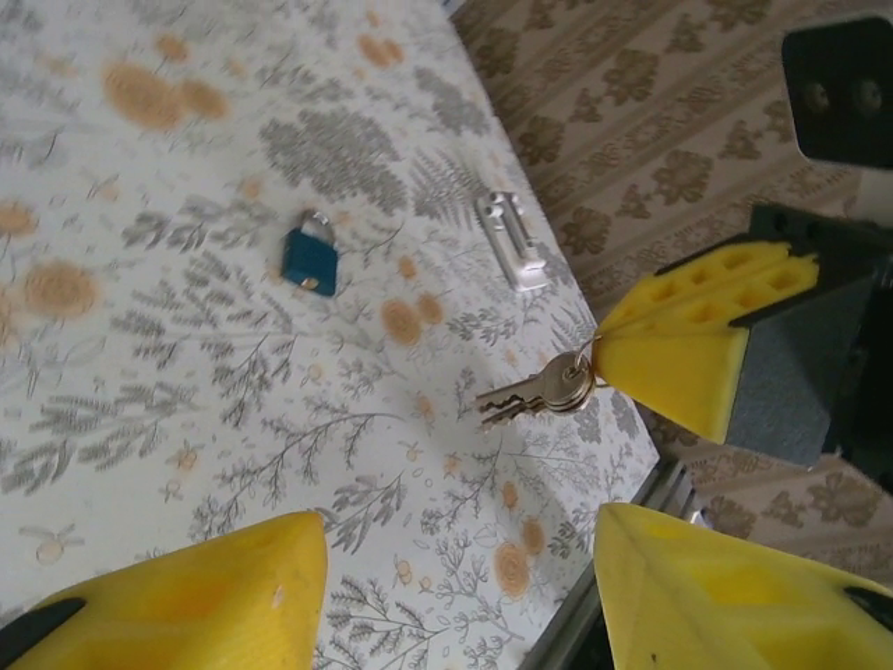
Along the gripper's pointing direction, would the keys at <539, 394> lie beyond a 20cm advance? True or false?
false
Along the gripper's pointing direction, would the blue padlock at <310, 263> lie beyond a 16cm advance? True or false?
true
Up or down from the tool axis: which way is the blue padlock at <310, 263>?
down
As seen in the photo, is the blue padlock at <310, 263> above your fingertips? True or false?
true
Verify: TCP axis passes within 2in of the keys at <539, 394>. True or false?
true
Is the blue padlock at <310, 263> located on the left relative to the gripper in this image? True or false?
true
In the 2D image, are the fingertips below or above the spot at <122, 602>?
above
